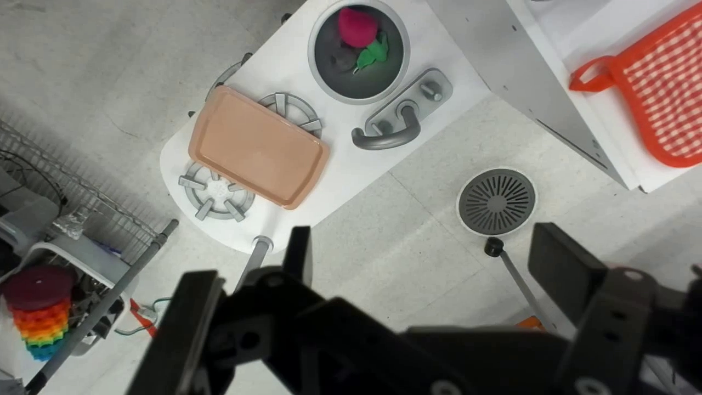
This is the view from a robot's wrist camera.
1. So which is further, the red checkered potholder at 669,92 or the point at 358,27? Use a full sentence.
Given the red checkered potholder at 669,92 and the point at 358,27, the farther one from the lens is the point at 358,27.
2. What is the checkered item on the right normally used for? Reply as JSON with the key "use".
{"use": "protecting hands when holding hot pots or dishes"}
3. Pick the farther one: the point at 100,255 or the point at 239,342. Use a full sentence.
Seen from the camera, of the point at 100,255 and the point at 239,342 the further one is the point at 100,255.
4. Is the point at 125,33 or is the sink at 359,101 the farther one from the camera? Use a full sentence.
Looking at the point at 125,33 and the sink at 359,101, the one further back is the point at 125,33.
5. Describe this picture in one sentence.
A robot's dark gripper is above a toy kitchen counter with a tray resting over the burners, a sink holding soft-looking items, and a checkered potholder on a white surface nearby.
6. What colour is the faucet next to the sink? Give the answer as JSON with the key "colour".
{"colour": "grey"}
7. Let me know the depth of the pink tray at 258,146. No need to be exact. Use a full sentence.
The pink tray at 258,146 is at a depth of 0.69 m.
